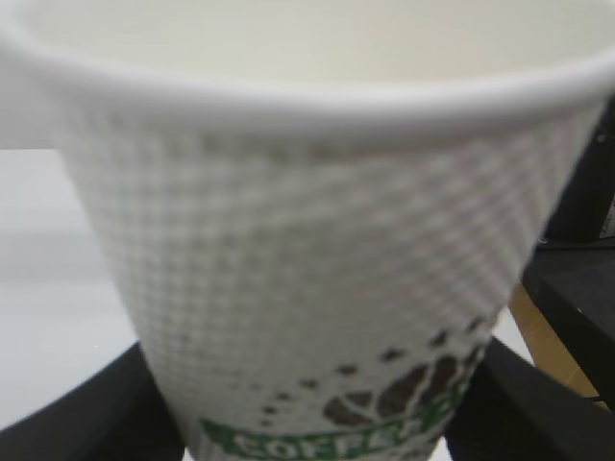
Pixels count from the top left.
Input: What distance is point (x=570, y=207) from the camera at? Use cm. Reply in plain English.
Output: Point (x=570, y=207) sits about 36.2 cm away.
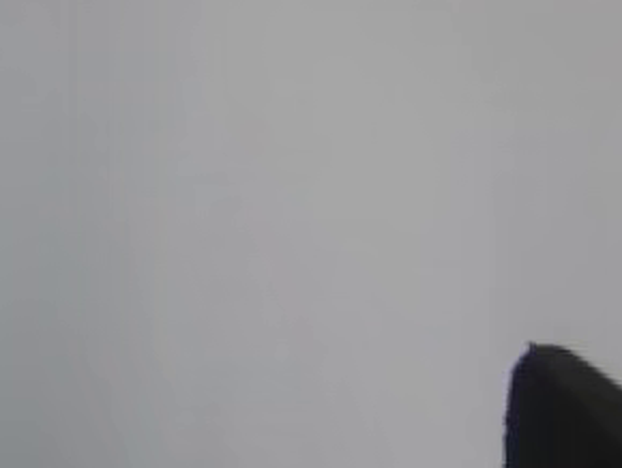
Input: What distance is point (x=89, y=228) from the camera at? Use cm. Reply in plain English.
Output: Point (x=89, y=228) sits about 41.7 cm away.
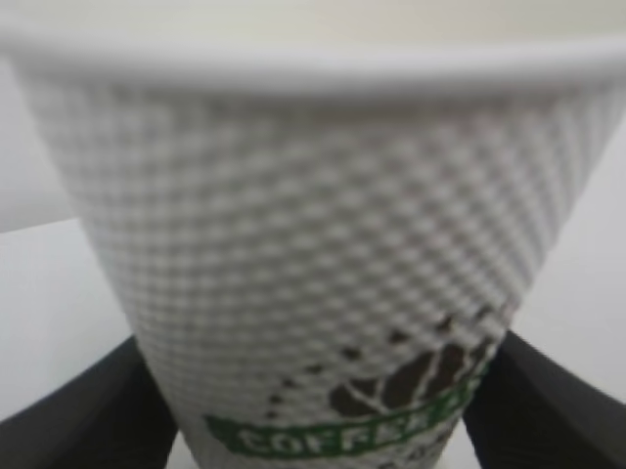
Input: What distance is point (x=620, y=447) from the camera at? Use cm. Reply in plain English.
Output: Point (x=620, y=447) sits about 6.4 cm away.
